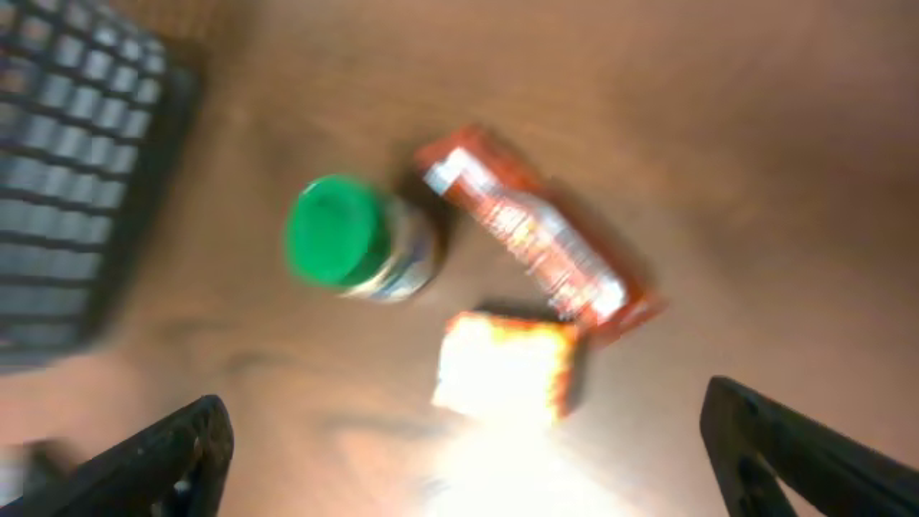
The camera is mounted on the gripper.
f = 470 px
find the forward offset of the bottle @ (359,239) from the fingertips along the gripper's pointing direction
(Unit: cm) 17.0 centimetres ahead.
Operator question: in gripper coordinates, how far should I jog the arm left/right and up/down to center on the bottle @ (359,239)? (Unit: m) Shift 0.055 metres to the left and 0.029 metres down.
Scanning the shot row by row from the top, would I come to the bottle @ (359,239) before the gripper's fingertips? Yes.
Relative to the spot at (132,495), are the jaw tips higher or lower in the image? In the image, the jaw tips appear higher than the spot at (132,495).
